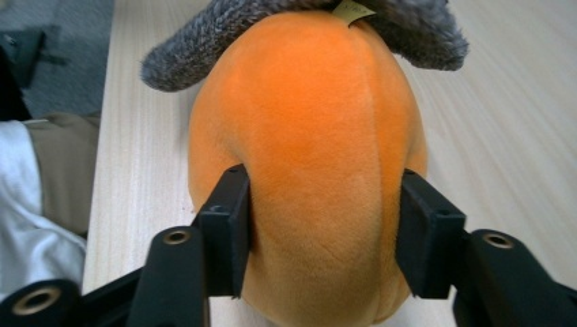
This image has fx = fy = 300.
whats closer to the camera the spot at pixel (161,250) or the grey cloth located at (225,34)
The spot at pixel (161,250)

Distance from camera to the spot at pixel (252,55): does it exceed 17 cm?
No

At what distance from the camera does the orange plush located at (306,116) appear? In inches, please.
Roughly 3.2 in

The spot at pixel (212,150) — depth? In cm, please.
Roughly 10.0 cm

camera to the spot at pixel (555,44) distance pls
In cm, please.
Roughly 34.0 cm

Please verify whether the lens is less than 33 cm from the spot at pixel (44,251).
Yes

